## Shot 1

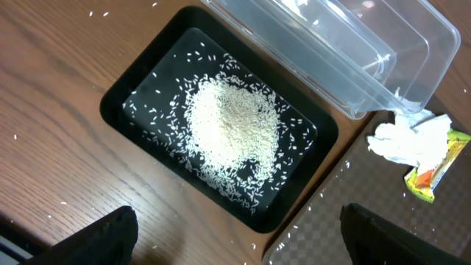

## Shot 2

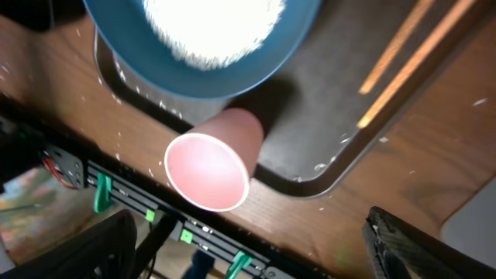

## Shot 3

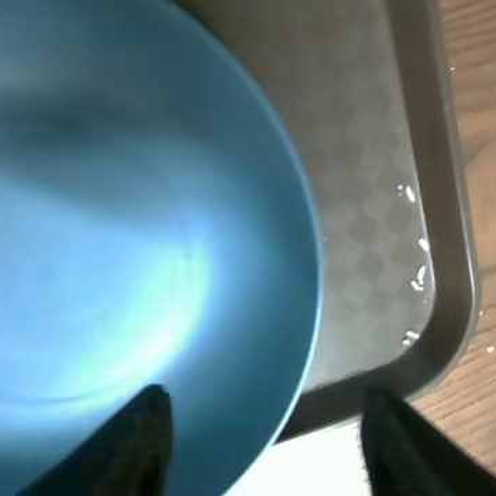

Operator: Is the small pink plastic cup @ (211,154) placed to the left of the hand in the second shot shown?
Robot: Yes.
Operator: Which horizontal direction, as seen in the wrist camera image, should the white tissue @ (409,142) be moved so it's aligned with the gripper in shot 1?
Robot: Left.
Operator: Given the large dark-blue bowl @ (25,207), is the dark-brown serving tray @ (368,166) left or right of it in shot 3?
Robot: Right.
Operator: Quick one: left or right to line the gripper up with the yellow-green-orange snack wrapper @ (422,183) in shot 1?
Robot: Right.
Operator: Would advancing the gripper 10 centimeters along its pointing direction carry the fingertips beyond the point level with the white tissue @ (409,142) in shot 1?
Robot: No.
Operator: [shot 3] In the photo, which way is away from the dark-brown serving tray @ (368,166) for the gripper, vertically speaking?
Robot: Down.
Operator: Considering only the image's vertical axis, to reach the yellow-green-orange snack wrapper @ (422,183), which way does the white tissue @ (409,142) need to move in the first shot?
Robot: Down.
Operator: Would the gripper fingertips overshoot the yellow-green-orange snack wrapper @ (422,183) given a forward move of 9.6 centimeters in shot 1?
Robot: No.
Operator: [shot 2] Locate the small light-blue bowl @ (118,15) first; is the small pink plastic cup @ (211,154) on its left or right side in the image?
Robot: Right.
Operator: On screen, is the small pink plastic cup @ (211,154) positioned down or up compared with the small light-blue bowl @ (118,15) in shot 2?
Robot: Down.
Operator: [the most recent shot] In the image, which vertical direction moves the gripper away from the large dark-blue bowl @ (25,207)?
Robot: Down.
